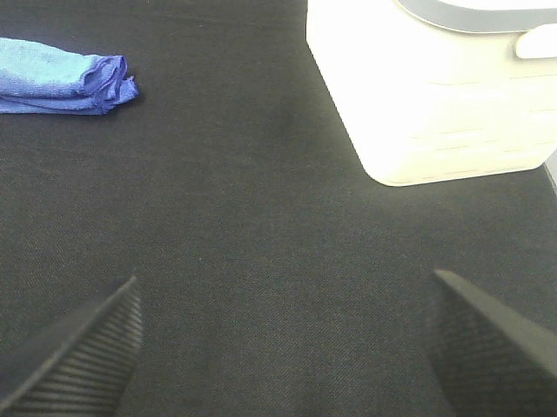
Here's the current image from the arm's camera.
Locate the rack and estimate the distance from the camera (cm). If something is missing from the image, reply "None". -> None
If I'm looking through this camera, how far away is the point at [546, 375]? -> Looks like 7.0 cm.
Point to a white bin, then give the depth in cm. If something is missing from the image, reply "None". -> [434, 95], 33.5 cm
